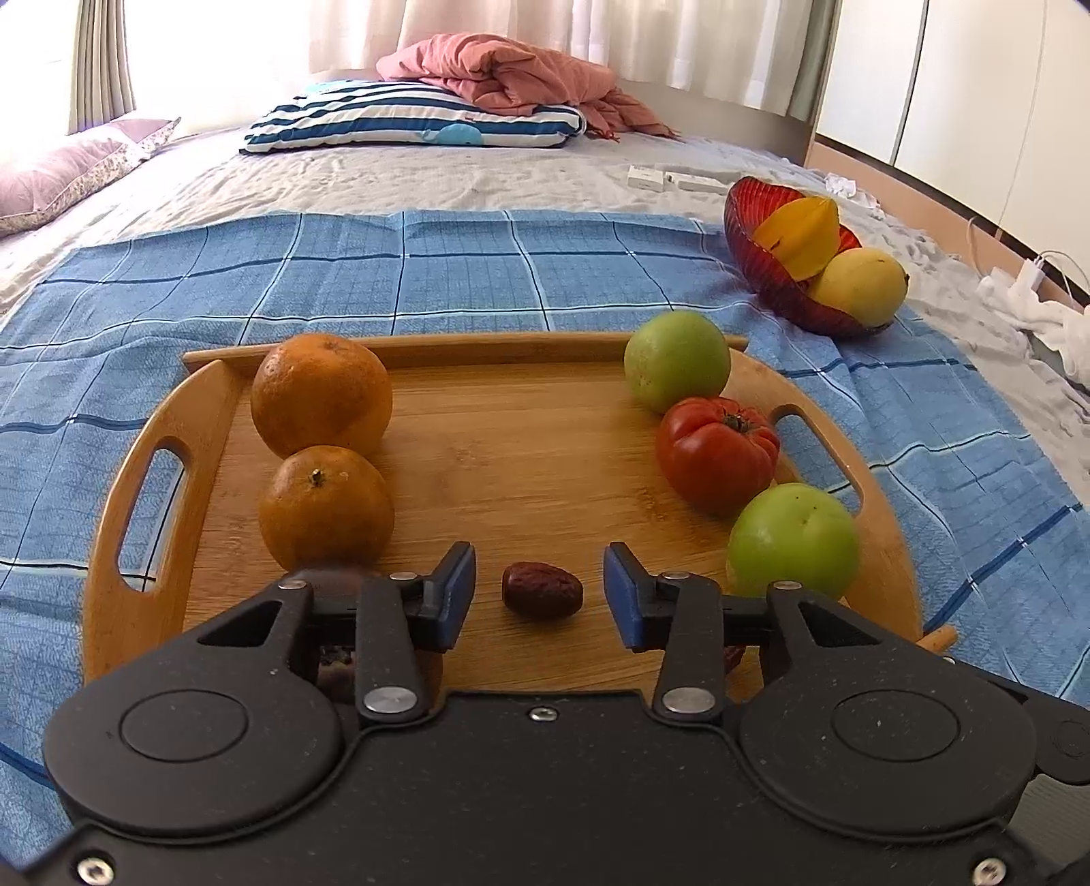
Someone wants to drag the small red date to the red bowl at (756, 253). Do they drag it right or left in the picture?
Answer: right
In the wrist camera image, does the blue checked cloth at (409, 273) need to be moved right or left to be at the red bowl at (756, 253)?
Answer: right
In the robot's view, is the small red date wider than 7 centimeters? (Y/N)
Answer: N
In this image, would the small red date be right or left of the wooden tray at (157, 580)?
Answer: right
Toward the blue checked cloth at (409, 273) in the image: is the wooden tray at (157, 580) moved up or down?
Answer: up
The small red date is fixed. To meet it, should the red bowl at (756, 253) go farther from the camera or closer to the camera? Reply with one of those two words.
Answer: closer
